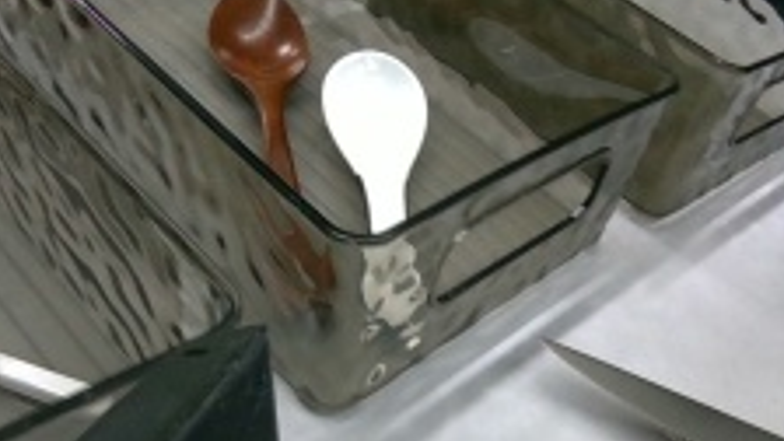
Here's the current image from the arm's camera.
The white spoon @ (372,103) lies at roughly 31 centimetres from the camera.
